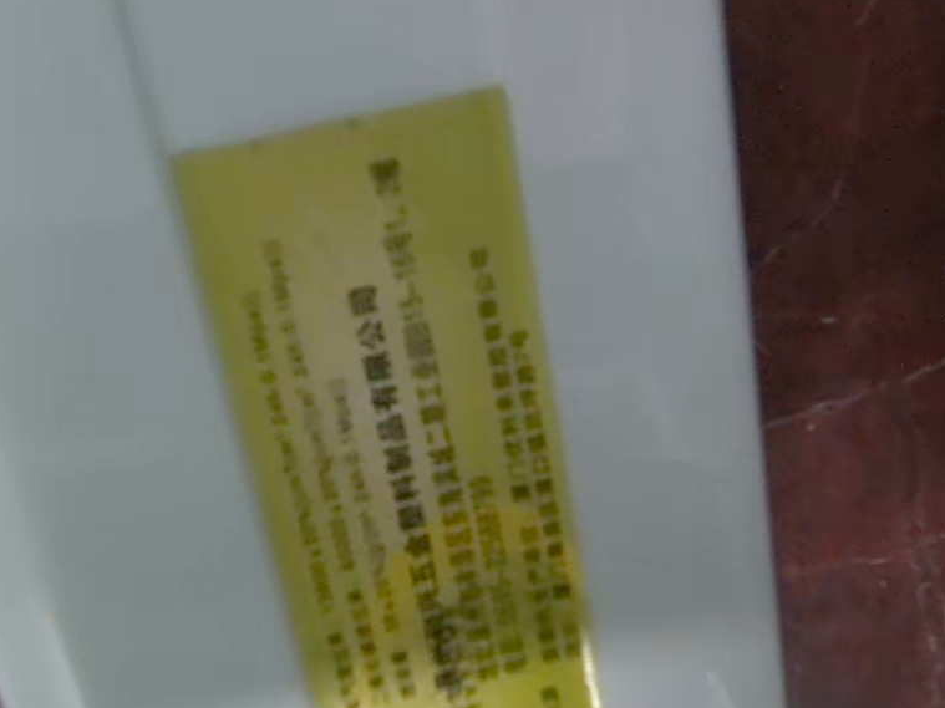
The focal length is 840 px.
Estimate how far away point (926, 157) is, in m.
0.118
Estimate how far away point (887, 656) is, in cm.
13.8
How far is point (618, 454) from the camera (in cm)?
8.6
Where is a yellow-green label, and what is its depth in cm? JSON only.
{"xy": [364, 259], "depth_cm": 7.8}
